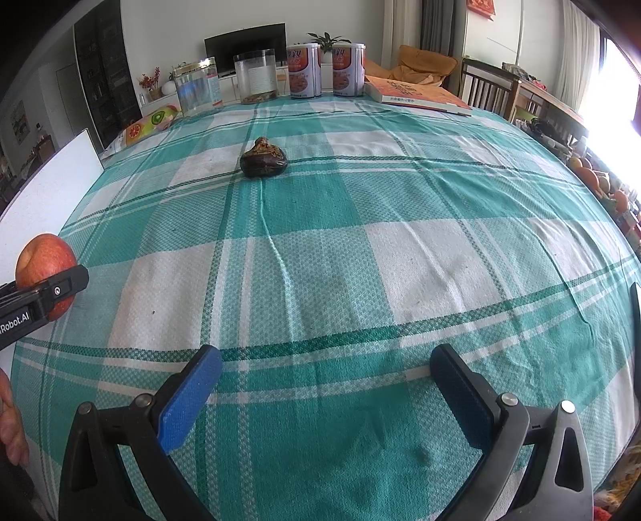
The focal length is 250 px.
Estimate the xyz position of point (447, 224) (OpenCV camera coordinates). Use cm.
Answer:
(9.1, -3.8, 16.5)

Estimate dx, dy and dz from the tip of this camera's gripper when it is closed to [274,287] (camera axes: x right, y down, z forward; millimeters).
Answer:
(-29, -30, 5)

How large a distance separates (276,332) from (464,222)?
15.8 centimetres

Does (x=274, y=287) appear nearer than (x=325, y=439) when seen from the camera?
No

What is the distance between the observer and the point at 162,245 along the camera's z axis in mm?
158

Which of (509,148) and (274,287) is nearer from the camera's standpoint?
(274,287)

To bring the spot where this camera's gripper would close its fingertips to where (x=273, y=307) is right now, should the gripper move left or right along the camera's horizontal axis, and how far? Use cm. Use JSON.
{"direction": "left", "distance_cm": 2.8}

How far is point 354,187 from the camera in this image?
0.628 feet

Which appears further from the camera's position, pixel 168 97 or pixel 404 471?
pixel 168 97

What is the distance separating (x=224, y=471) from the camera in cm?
7.6

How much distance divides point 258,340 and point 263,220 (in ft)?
0.296

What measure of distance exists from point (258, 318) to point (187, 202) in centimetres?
13.9

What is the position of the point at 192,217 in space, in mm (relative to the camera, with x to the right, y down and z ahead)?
(-107, -47, 176)

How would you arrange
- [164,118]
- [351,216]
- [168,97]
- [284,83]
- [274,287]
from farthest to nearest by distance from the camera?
[168,97] → [284,83] → [164,118] → [351,216] → [274,287]

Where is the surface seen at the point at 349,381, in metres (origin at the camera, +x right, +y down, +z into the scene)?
(0.011, 0.047, 0.103)

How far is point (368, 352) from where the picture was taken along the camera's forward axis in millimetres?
111

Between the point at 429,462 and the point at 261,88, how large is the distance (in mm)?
565

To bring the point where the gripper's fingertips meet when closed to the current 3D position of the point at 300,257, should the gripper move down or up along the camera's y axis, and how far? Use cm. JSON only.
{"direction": "up", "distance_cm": 4.8}

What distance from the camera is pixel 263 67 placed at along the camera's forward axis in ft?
1.105

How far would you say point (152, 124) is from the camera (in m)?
0.338

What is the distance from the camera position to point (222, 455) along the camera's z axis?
81 millimetres

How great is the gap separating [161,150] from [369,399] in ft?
1.378

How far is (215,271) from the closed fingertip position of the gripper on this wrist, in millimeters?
79

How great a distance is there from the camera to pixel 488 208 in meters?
0.179

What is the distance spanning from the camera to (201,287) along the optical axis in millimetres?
134

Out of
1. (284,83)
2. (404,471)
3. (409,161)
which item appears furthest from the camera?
(284,83)

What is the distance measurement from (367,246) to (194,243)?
11.9 cm
